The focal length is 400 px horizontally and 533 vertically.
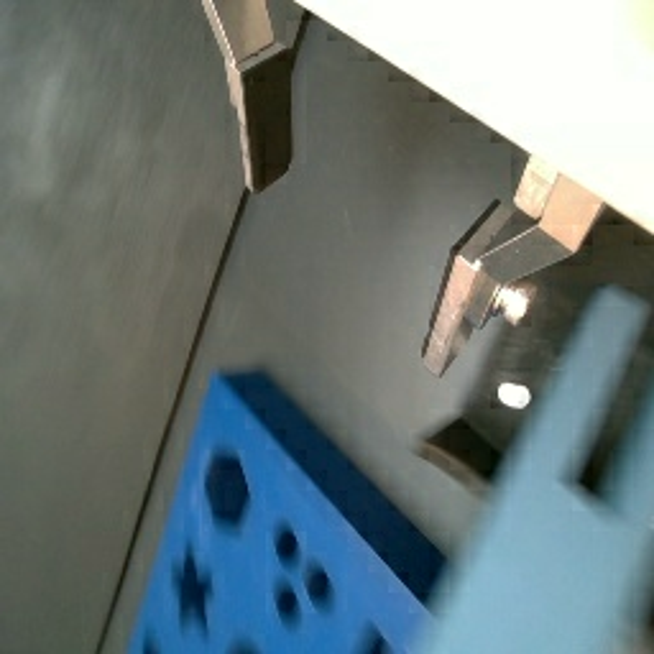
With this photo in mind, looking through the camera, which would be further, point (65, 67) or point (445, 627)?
point (65, 67)

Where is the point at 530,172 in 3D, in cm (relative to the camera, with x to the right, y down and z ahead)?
(5.0, -2.8, 9.5)

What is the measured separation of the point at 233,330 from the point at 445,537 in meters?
0.202

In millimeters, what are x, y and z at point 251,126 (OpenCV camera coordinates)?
(-26, -59, 155)

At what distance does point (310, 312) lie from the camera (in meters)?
0.299

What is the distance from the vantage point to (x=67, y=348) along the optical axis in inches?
13.06

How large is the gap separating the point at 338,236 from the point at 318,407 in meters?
0.094

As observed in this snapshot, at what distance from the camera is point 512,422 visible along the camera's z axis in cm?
21.8

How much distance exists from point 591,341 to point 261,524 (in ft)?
0.649

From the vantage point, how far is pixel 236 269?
338mm

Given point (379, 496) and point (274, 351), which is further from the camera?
point (274, 351)

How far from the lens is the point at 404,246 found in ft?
0.855

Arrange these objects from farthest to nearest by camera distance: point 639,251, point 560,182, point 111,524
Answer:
point 111,524
point 639,251
point 560,182

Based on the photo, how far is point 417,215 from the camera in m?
0.257

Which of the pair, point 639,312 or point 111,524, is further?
point 111,524

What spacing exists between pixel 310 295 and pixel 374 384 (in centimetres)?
7.0

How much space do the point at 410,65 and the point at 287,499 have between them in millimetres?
207

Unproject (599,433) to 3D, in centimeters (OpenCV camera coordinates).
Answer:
(13.9, 3.9, 19.7)

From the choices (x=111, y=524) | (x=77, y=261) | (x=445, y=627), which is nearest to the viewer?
(x=445, y=627)

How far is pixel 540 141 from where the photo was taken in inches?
2.67

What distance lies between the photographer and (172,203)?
31.7cm

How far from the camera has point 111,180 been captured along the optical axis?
0.991 feet
